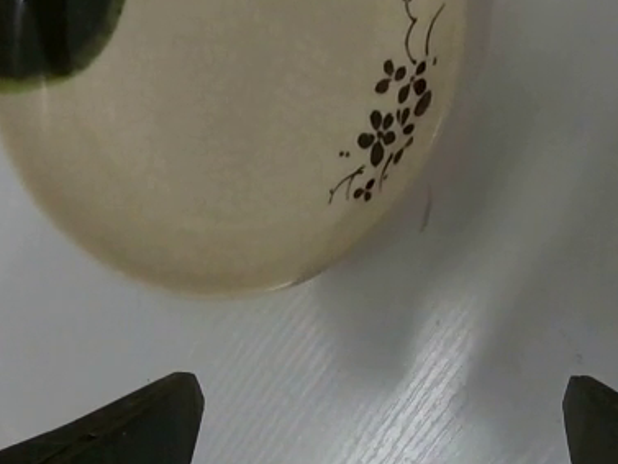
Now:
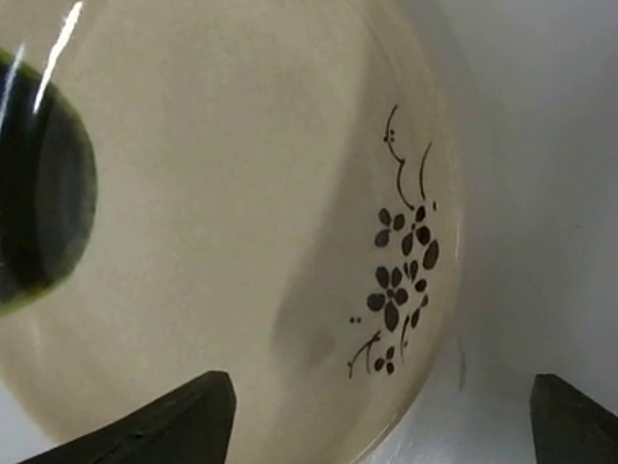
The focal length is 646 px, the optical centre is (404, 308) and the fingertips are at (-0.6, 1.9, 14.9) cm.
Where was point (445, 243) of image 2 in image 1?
[437, 93]
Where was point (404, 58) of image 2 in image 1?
out of view
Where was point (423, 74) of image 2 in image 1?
out of view
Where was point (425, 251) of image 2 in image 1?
[418, 100]
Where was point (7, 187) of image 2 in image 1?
out of view
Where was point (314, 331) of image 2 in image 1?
[305, 159]
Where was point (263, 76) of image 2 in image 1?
out of view
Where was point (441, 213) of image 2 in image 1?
[440, 67]
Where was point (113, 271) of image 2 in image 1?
[129, 72]
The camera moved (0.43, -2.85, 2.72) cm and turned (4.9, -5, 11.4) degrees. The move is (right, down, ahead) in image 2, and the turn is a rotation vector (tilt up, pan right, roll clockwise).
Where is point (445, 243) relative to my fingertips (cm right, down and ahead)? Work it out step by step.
Same point in image 1: (437, 93)
Lens distortion: small
Corrected for the turn = (437, 93) rotated by (-4.9, 5, -11.4) degrees = (455, 144)
Parallax in y = 144 - 243 = -99 px
Pixels from centre = 144 - 308 = -164 px
Depth = (focal length * move down - pixels from centre * move ahead) / parallax = (646 * (-2.85) - (-164) * 2.72) / (-99) = (-1841.1 - (-446.08)) / (-99) = -1395.02 / (-99) = 14.1 cm
Right of the camera = (x - centre x) * depth / focal length = (445 - 404) * 14.1 / 646 = 0.9 cm
Down from the camera = (y - centre y) * depth / focal length = (243 - 308) * 14.1 / 646 = -1.4 cm
Offset = (right, down, depth) - fingertips = (0.9, -1.4, 14.1) - (-0.6, 1.9, 14.9) = (1.5, -3.3, -0.8) cm
Between the fingers? no
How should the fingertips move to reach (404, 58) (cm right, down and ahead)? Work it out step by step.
Same point in image 1: out of view, so can't triangulate
Depth: about 14.2 cm
Right of the camera = (x - centre x) * depth / focal length = (404 - 404) * 14.2 / 646 = 0.0 cm
Down from the camera = (y - centre y) * depth / focal length = (58 - 308) * 14.2 / 646 = -5.5 cm
Offset = (right, down, depth) - fingertips = (0.0, -5.5, 14.2) - (-0.6, 1.9, 14.9) = (0.6, -7.4, -0.7) cm
Between the fingers? no
